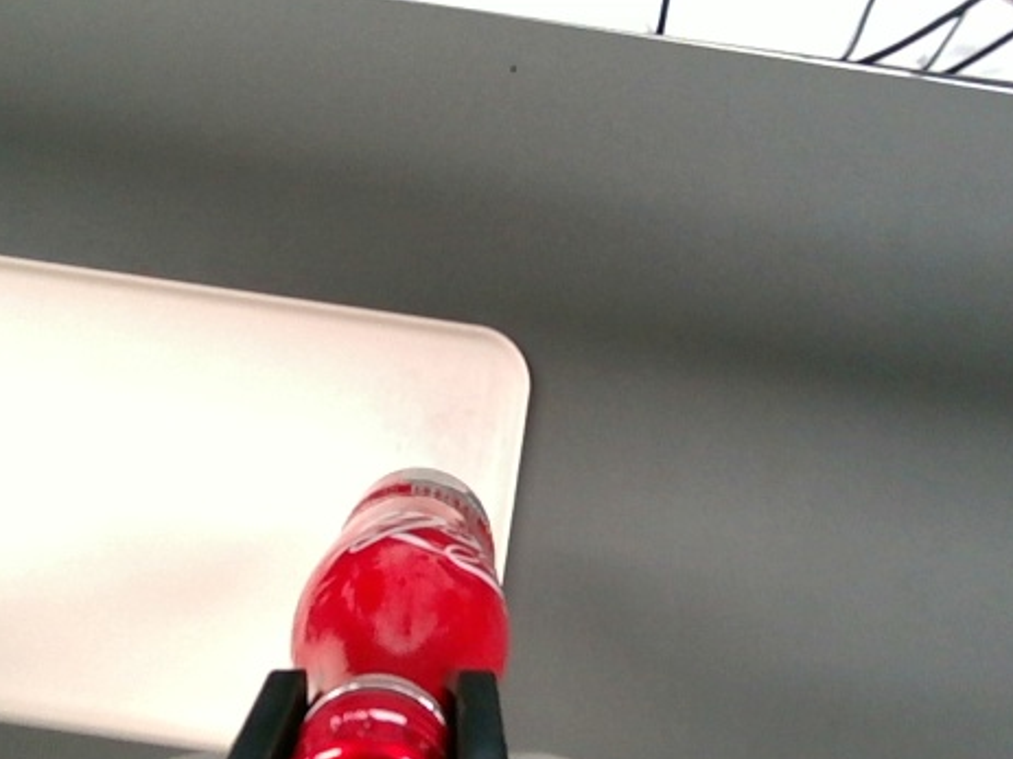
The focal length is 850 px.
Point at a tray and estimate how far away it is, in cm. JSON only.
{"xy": [86, 519], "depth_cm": 49.6}
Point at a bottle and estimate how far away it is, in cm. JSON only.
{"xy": [401, 609], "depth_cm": 16.1}
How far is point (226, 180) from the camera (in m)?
0.506
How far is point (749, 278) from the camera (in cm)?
51.8
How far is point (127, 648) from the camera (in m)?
0.495
